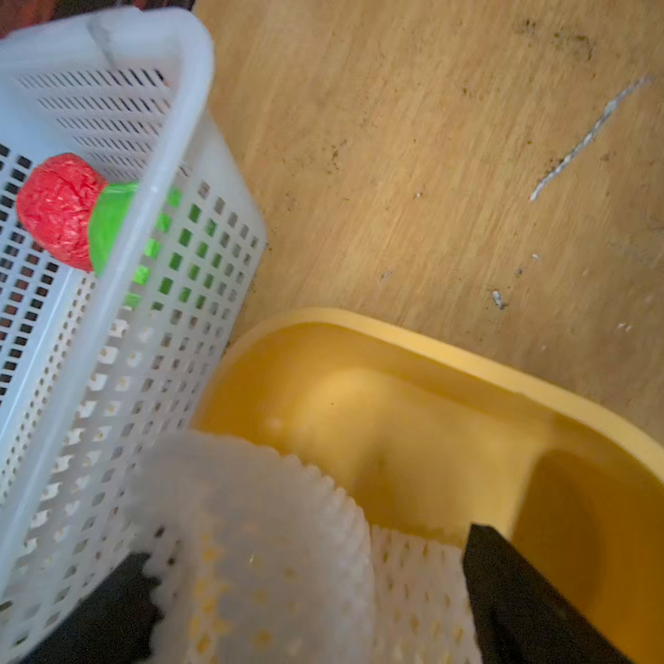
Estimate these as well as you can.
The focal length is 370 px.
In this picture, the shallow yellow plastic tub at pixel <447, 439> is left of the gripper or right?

Right.

